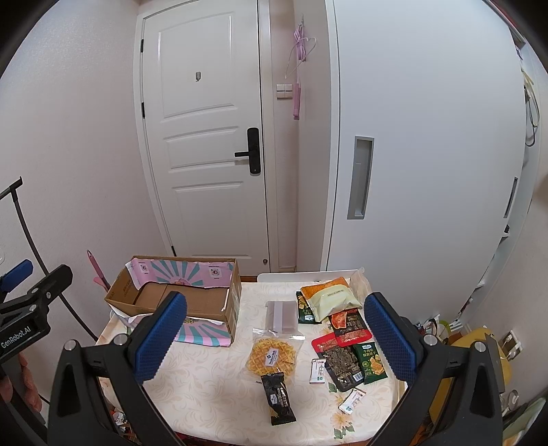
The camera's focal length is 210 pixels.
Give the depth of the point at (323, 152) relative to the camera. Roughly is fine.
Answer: 47 centimetres
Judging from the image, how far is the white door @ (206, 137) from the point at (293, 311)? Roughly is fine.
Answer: 109 centimetres
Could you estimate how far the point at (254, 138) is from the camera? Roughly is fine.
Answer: 111 centimetres
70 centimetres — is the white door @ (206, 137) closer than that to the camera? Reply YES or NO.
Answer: NO
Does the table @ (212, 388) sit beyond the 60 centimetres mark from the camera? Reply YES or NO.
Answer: NO
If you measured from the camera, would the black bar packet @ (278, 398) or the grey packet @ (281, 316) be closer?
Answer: the black bar packet
